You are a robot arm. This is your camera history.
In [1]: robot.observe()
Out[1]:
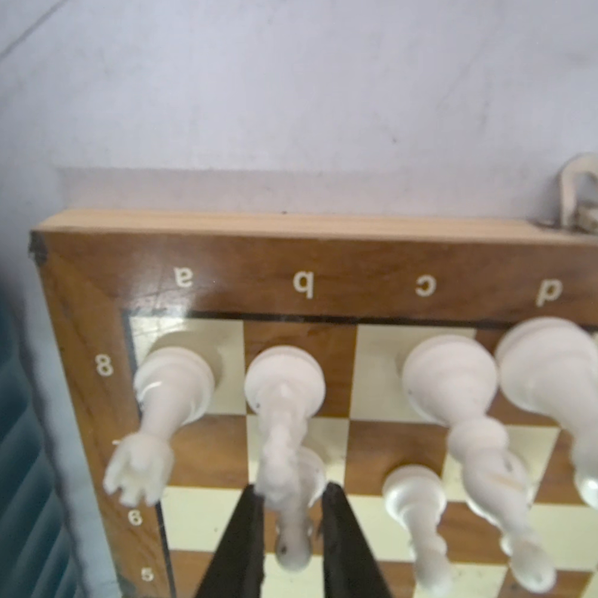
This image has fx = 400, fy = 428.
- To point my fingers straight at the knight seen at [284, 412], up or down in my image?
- Up
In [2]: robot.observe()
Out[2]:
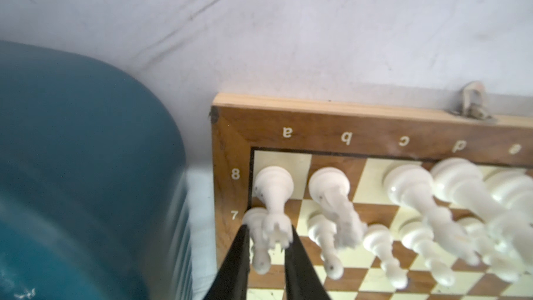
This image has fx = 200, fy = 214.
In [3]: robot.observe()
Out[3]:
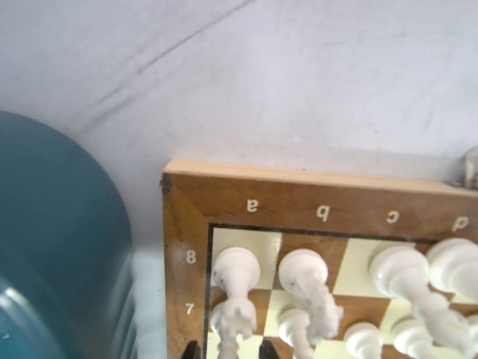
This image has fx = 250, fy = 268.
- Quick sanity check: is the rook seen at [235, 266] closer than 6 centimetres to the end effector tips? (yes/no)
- Yes
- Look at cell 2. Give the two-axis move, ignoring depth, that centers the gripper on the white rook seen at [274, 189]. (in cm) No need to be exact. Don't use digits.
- Right zero centimetres; up three centimetres
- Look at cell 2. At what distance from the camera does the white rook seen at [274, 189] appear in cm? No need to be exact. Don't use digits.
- Eight centimetres
